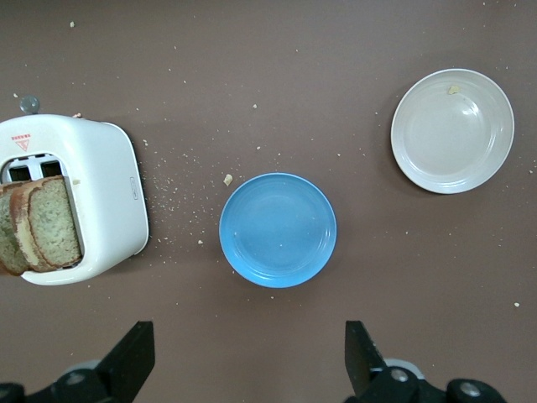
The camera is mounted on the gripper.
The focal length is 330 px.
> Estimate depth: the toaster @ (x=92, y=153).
42.7 centimeters
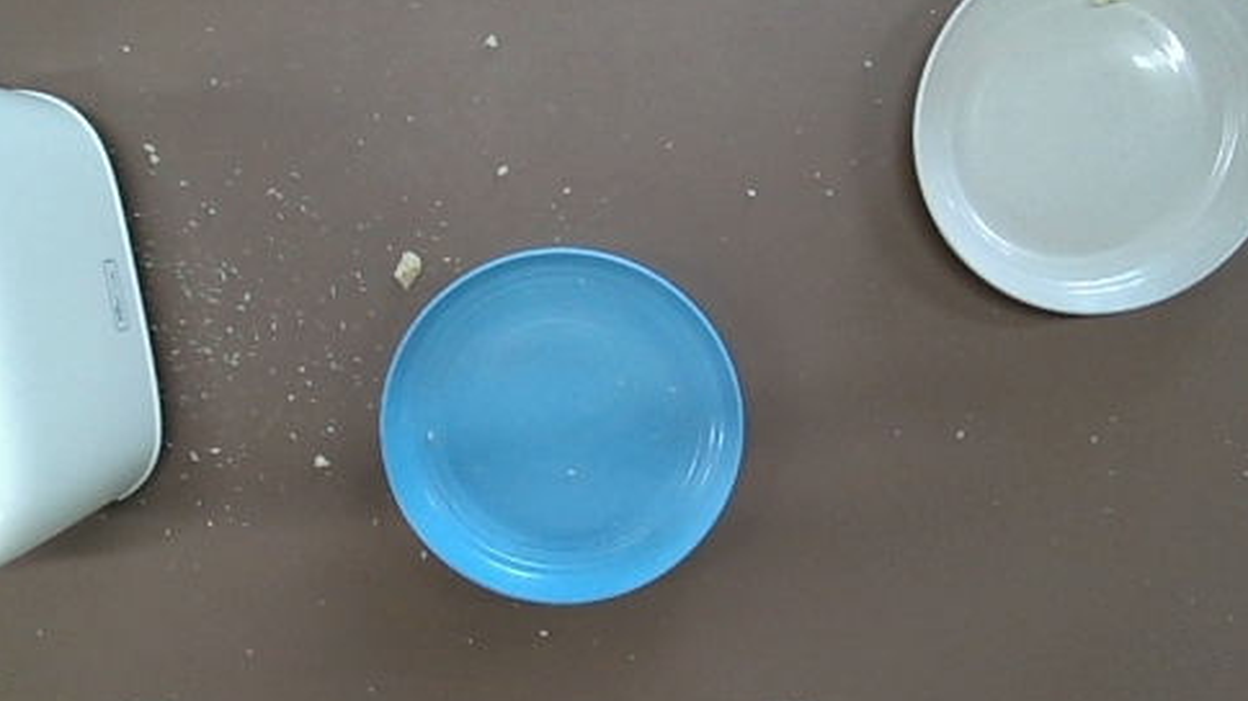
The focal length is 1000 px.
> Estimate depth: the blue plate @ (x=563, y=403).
56.3 centimeters
